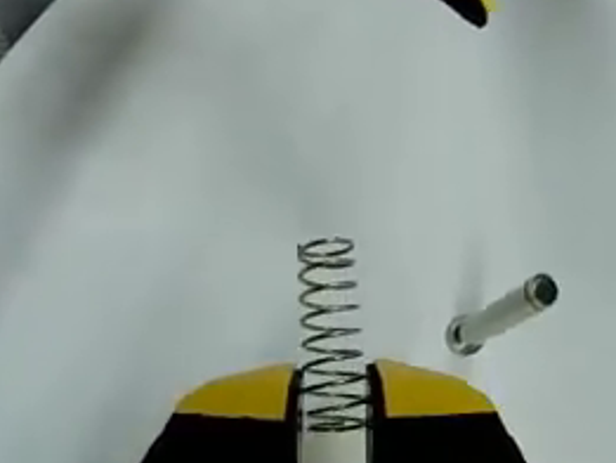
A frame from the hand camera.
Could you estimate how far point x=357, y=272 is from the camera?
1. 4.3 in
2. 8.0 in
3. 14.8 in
2. 8.0 in

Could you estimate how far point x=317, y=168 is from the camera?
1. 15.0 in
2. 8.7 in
2. 8.7 in

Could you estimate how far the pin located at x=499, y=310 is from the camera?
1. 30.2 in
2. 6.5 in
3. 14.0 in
2. 6.5 in

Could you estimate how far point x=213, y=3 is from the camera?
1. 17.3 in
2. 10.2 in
2. 10.2 in

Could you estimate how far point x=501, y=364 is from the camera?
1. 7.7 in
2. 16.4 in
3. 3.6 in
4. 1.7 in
1. 7.7 in

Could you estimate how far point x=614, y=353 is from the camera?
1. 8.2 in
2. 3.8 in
1. 8.2 in

